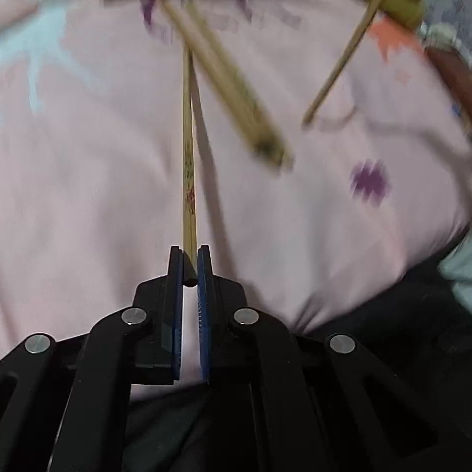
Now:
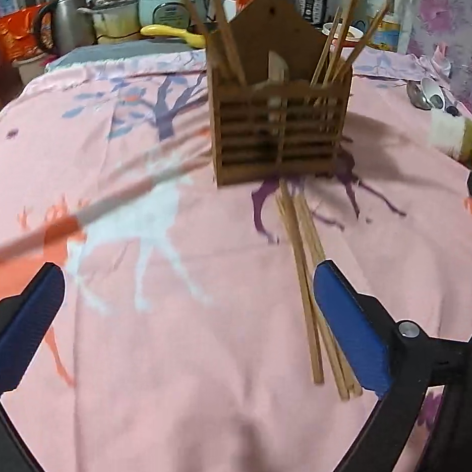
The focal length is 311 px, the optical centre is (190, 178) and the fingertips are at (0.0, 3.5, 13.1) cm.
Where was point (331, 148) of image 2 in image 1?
out of view
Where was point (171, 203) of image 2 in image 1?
[58, 19]
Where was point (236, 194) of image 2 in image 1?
[123, 8]
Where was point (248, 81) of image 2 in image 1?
out of view
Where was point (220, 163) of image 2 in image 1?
out of view
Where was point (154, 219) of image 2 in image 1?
[42, 32]
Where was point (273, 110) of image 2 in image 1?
out of view
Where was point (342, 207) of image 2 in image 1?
[234, 11]
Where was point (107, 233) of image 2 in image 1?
out of view
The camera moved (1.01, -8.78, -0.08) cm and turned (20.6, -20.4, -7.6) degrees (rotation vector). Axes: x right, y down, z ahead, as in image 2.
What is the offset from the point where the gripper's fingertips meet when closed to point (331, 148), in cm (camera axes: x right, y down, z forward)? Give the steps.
In image 1: out of view, so can't triangulate
Depth by eye ~ 32.4 cm
Right of the camera ~ 15.9 cm
Down from the camera ~ -3.4 cm
Offset = (right, down, depth) - fingertips = (15.9, -3.4, 32.4) - (0.0, 3.5, 13.1) = (15.9, -6.9, 19.3) cm
Would closing now pinch that exact spot? no
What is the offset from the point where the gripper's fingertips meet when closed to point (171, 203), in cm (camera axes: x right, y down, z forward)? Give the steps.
In image 1: (58, 19)
Lens distortion: too large to triangulate
Depth by eye ~ 32.8 cm
Right of the camera = (x - centre x) * depth / focal length = (171 - 190) * 32.8 / 311 = -2.0 cm
Down from the camera = (y - centre y) * depth / focal length = (203 - 178) * 32.8 / 311 = 2.6 cm
Offset = (right, down, depth) - fingertips = (-2.0, 2.6, 32.8) - (0.0, 3.5, 13.1) = (-2.0, -0.9, 19.7) cm
Would closing now pinch that exact spot? no
